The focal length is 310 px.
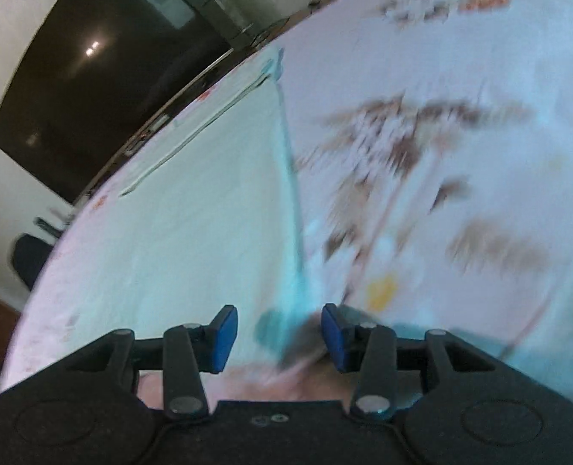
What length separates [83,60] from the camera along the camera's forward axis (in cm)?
91.4

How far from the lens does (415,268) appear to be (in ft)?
0.43

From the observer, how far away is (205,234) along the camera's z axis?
251mm

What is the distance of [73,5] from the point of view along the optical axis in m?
0.74

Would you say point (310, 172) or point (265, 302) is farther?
point (310, 172)

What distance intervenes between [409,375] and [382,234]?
0.07 meters

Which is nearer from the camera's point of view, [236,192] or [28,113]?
[236,192]

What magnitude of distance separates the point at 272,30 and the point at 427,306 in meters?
1.28

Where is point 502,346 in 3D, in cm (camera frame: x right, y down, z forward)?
(7.8, 4.0, 9.0)

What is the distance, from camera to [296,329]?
0.482 ft

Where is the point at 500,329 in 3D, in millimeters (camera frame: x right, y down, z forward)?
(79, 35, 94)

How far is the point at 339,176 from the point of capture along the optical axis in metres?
0.19

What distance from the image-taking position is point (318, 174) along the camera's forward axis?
210mm

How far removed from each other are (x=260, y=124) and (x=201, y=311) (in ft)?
0.69

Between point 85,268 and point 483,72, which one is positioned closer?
point 483,72

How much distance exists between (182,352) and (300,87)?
31.4cm

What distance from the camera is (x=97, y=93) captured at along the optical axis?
1.03 meters

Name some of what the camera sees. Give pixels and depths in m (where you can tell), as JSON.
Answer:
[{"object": "glass vase", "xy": [231, 9]}, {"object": "large dark TV", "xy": [105, 60], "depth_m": 0.937}]
